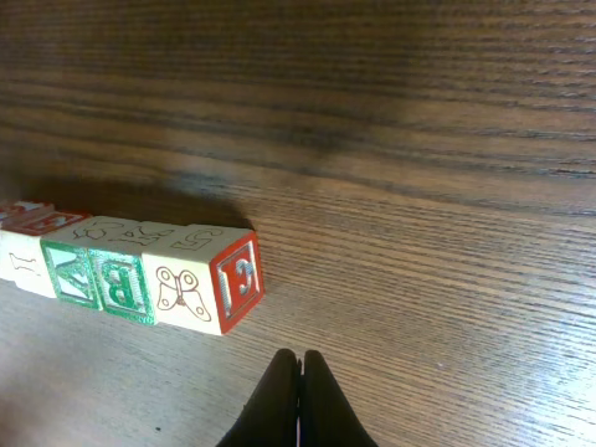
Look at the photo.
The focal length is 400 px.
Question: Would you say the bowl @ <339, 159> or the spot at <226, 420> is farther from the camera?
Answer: no bowl in view

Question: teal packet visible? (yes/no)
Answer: no

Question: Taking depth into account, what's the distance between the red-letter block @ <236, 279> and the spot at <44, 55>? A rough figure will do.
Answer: 13cm

